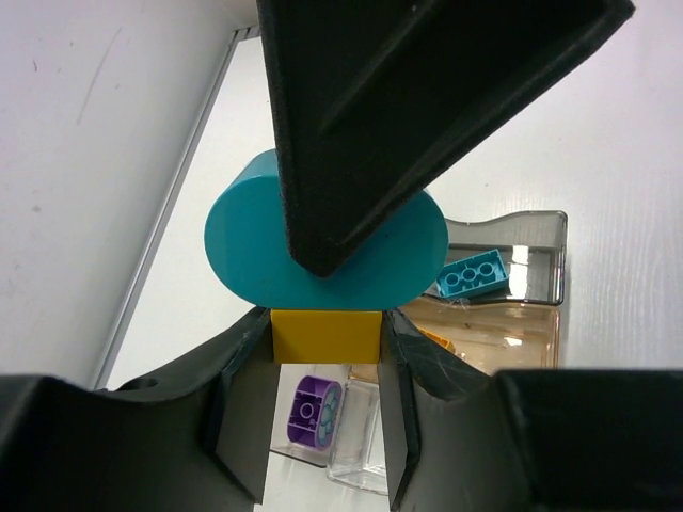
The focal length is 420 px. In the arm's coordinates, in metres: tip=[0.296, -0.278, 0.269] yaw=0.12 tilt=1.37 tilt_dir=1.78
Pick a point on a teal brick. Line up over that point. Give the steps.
Teal brick: at (245, 252)
Where the gripper would land: (328, 307)
Offset right in the image ≈ 0.001 m
Offset up in the image ≈ -0.002 m
Image right, in the arm's axes = (cos(yaw), sin(yaw)) = (cos(0.12), sin(0.12)) = (0.993, 0.120)
Image up, in the arm's axes = (-sin(yaw), cos(yaw)) = (-0.120, 0.993)
Move = offset right * image right + offset up * image up = 0.001 * (0.993, 0.120) + (-0.002) * (-0.120, 0.993) = (0.001, -0.002) m
New position = tip + move = (0.296, -0.278) + (0.001, -0.002) = (0.297, -0.280) m
Distance to move = sqrt(0.001^2 + (-0.002)^2) = 0.002 m
Already lined up (within 0.02 m)? 0.002 < 0.02, so yes
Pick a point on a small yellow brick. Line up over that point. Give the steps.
Small yellow brick: at (327, 334)
Where the gripper would land: (328, 307)
Offset right in the image ≈ 0.009 m
Offset up in the image ≈ -0.016 m
Image right, in the arm's axes = (cos(yaw), sin(yaw)) = (cos(0.12), sin(0.12)) = (0.993, 0.120)
Image up, in the arm's axes = (-sin(yaw), cos(yaw)) = (-0.120, 0.993)
Move = offset right * image right + offset up * image up = 0.009 * (0.993, 0.120) + (-0.016) * (-0.120, 0.993) = (0.011, -0.015) m
New position = tip + move = (0.296, -0.278) + (0.011, -0.015) = (0.307, -0.293) m
Distance to move = sqrt(0.011^2 + (-0.015)^2) = 0.019 m
Already lined up (within 0.02 m)? 0.019 < 0.02, so yes
